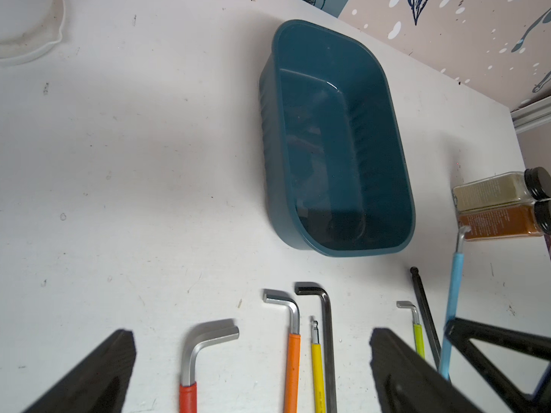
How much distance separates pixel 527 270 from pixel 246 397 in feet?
1.877

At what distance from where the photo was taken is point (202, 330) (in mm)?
230

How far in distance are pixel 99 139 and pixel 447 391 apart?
27.3 centimetres

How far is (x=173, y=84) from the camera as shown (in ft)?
0.866

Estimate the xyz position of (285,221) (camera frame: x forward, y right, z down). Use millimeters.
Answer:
(242, 8, 13)

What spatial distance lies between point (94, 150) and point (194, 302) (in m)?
0.158

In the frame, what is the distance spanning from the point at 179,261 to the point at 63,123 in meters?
0.154

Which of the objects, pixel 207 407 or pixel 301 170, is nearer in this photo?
pixel 207 407

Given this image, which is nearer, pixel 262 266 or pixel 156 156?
pixel 156 156

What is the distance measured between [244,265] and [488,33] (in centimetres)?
60.9

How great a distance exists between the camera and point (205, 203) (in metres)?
0.255

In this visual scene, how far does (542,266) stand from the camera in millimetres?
555

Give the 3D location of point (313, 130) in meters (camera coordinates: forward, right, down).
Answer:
(0.342, 0.049, -0.095)

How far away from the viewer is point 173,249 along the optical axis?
0.231 meters

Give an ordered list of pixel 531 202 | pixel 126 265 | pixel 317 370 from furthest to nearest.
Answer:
pixel 531 202
pixel 317 370
pixel 126 265

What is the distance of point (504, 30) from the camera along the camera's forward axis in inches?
19.61

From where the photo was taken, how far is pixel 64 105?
0.690 ft

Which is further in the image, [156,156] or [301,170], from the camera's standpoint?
[301,170]

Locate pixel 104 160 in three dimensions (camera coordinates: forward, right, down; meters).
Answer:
(0.217, -0.156, -0.039)

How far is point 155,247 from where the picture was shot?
8.81 inches

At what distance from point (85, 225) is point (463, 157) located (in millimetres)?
608

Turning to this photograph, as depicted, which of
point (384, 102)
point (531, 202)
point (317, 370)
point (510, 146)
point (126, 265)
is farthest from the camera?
point (510, 146)

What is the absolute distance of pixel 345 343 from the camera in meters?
0.298
